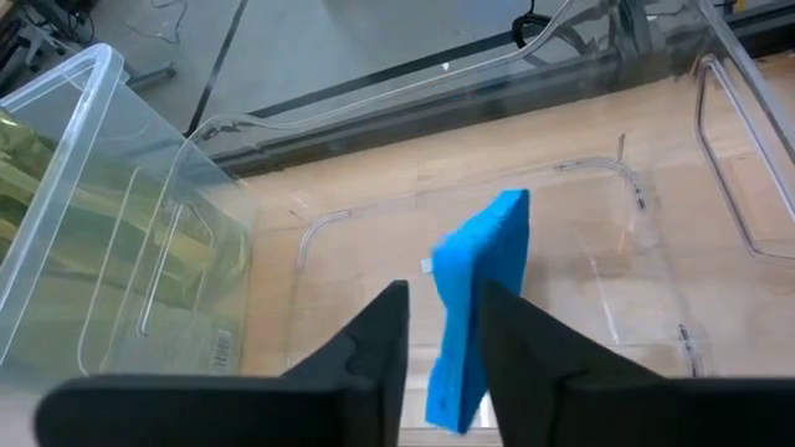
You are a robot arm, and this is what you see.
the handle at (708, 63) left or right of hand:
Right
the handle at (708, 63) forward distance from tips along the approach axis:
6.1 inches
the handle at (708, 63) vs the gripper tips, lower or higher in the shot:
Higher
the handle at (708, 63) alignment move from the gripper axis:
Right 6.7 inches; up 2.5 inches
